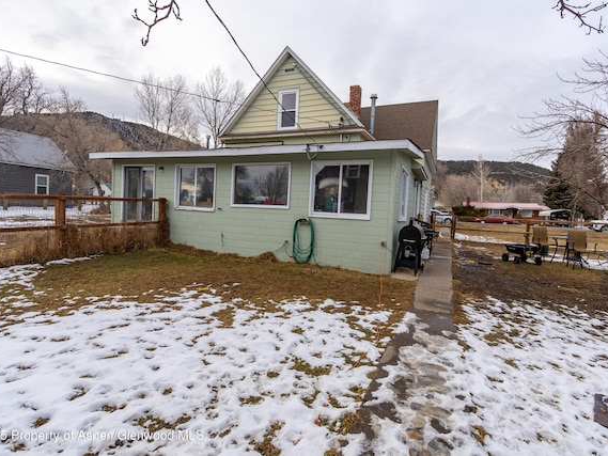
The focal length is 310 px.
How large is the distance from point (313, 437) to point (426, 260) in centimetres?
738

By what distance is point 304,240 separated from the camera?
291 inches

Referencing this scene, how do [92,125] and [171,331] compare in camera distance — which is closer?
[171,331]

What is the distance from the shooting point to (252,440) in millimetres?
1929

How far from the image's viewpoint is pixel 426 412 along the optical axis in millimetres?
2233

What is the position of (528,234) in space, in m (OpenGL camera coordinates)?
(6.65, -0.19, -9.11)

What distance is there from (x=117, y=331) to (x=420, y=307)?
13.0 feet

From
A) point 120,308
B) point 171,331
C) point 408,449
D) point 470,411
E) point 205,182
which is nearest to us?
point 408,449

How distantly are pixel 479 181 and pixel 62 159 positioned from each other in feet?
187

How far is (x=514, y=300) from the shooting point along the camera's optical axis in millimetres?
5219

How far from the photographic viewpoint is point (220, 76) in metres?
25.7

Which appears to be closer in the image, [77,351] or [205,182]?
[77,351]

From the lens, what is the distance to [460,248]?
39.5 ft

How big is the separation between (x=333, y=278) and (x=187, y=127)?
25.9m

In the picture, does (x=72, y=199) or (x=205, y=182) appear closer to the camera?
(x=72, y=199)

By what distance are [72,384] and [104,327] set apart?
117cm

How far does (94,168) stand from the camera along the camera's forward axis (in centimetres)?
2309

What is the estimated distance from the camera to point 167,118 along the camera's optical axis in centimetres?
2661

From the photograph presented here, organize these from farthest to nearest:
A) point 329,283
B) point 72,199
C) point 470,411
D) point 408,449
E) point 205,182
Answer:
point 205,182
point 72,199
point 329,283
point 470,411
point 408,449

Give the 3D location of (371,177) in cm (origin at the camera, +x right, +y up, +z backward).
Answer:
(144, 107, -663)

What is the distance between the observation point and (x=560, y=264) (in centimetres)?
876

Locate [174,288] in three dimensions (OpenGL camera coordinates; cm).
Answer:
(-211, -100, -515)

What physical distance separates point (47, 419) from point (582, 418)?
146 inches
